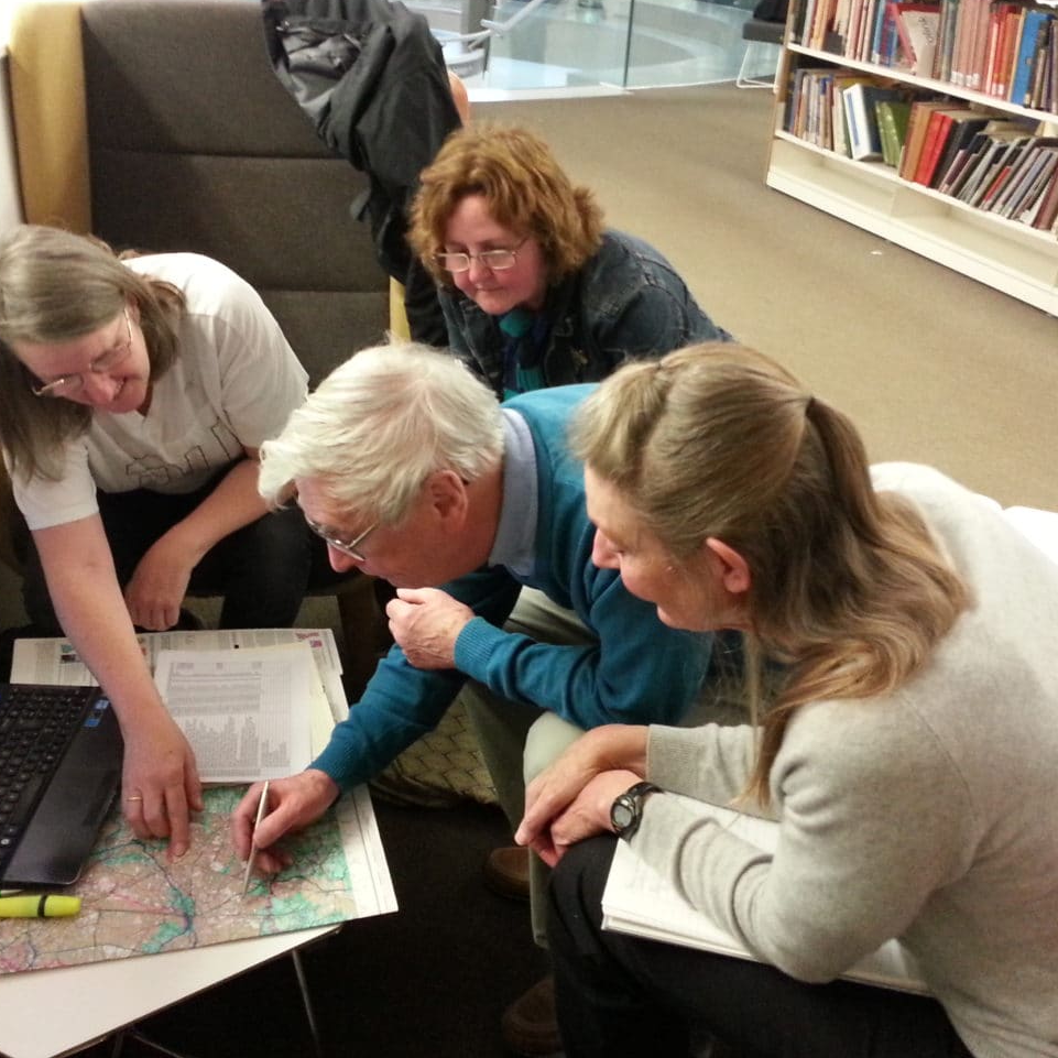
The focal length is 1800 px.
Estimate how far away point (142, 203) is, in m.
3.095
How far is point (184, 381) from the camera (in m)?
2.456
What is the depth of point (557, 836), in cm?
202.0
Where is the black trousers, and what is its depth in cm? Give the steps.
Position in the image: (227, 569)
Opposite edges: (21, 544), (344, 576)
Size in the image = √((344 - 21)² + (576 - 544)²) = 325 px
Actual size ≈ 47.5 cm
Depth = focal length × actual size / size in the image = 1800 × 47.5 / 325 = 263.1 cm
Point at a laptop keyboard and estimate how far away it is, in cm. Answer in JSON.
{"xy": [0, 785], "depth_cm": 208.6}
